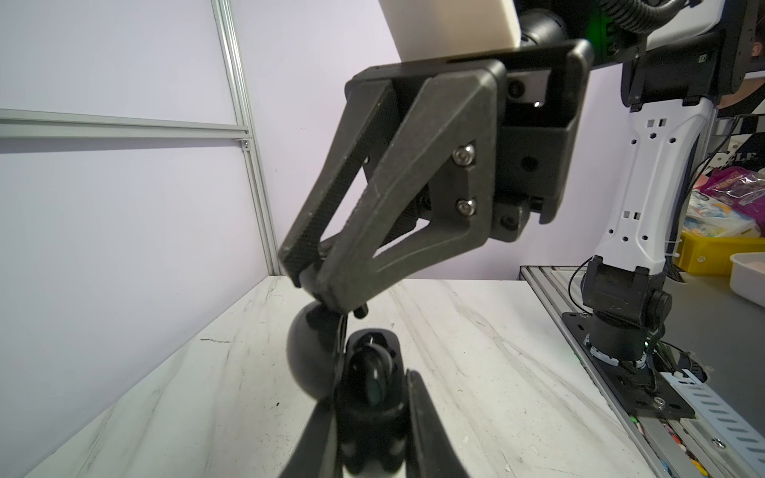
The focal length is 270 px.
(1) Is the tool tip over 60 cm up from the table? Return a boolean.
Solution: false
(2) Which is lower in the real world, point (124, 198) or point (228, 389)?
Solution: point (228, 389)
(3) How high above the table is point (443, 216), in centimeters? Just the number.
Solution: 29.4
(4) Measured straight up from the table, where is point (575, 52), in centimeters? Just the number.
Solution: 34.6
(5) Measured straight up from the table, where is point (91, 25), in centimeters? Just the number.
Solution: 52.3
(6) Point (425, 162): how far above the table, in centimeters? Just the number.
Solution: 31.8
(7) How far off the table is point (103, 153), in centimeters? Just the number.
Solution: 34.6
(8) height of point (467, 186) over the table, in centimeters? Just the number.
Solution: 30.8
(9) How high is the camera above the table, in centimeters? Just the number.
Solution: 32.4
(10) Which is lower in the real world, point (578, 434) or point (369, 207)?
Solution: point (578, 434)
